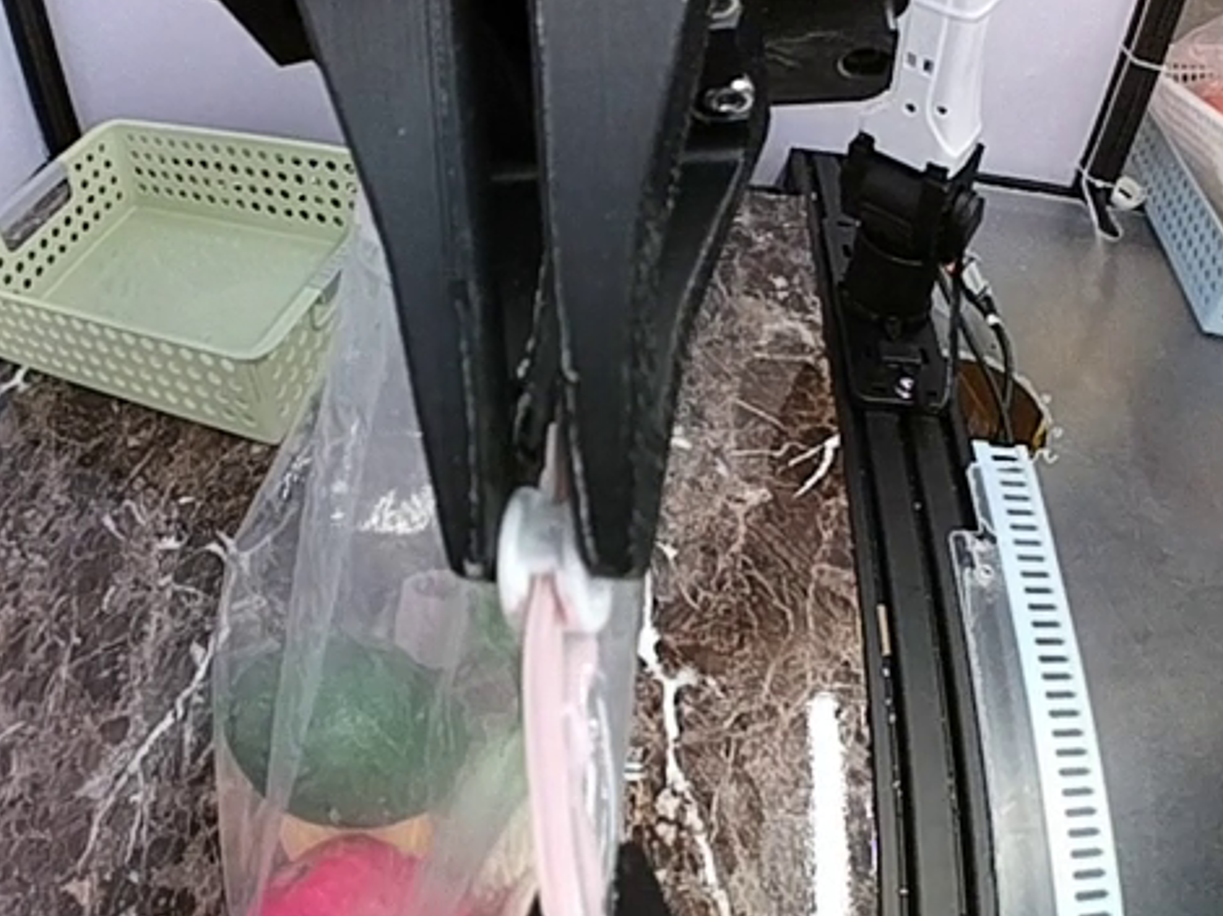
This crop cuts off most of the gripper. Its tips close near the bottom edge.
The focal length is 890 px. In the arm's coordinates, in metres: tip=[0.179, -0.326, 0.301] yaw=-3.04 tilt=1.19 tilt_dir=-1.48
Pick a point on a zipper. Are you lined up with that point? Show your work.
Zipper: at (558, 742)
Going straight down, the gripper lands at: (600, 880)
Gap right in the picture ≈ -0.005 m
Gap up in the picture ≈ 0.008 m
Picture right, in the arm's axes = (cos(yaw), sin(yaw)) = (cos(-3.04), sin(-3.04)) = (-0.995, -0.101)
Picture up, in the arm's axes = (-sin(yaw), cos(yaw)) = (0.101, -0.995)
Move = gap right × picture right + gap up × picture up = -0.005 × (-0.995, -0.101) + 0.008 × (0.101, -0.995) = (0.006, -0.007) m
Goal = tip + move = (0.179, -0.326) + (0.006, -0.007) = (0.185, -0.333) m
Length of the move = √(0.006² + (-0.007)²) = 0.009 m
Lined up (within 0.02 m)? 0.009 < 0.02, so yes
